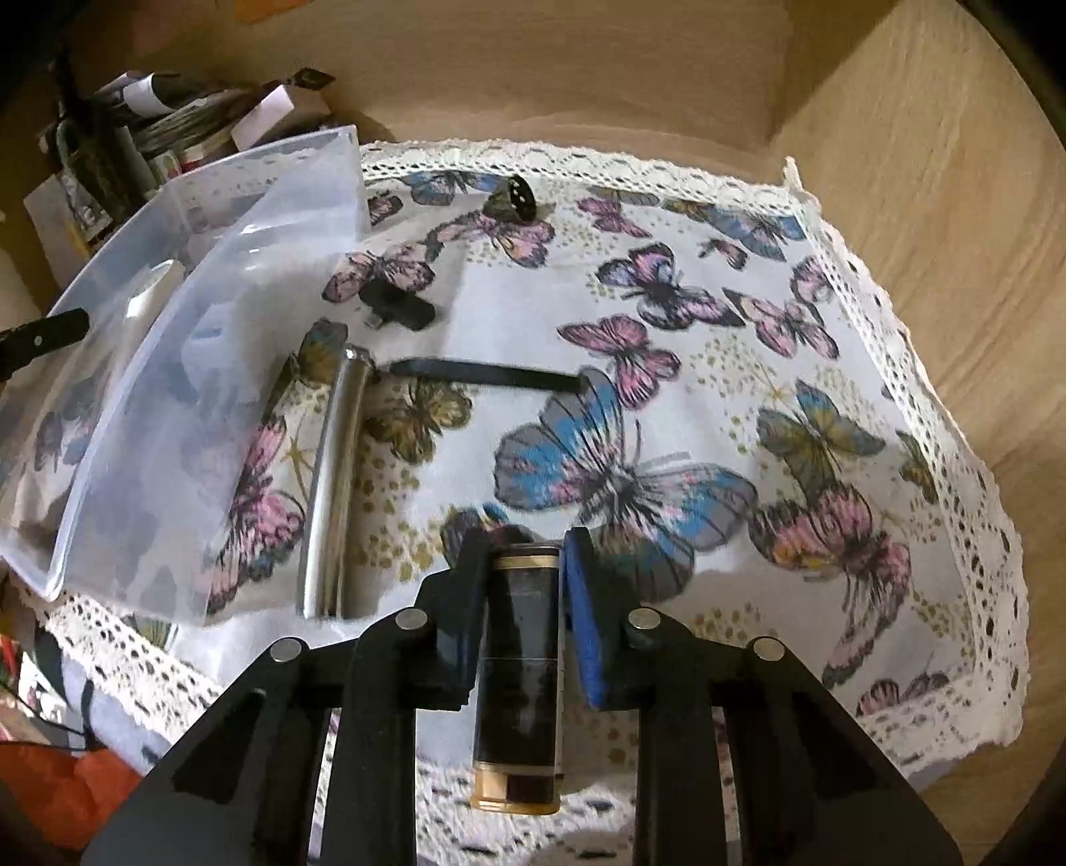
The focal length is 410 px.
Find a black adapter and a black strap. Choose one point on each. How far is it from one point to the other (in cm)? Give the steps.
Black adapter: pixel (400, 307), depth ≈ 18.3 cm
Black strap: pixel (480, 374), depth ≈ 16.3 cm
Offset across the image ≈ 5.6 cm
Depth offset = 18.3 - 16.3 = 2.0 cm
Straight-line distance = sqrt(offset across the image^2 + depth offset^2) = sqrt(5.6^2 + 2.0^2) = 5.9 cm
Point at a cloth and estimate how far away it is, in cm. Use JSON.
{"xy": [667, 374], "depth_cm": 17.0}
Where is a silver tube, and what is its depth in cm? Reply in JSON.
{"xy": [334, 480], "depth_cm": 12.7}
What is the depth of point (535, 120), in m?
0.297
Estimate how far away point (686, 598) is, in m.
0.118
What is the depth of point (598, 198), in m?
0.255
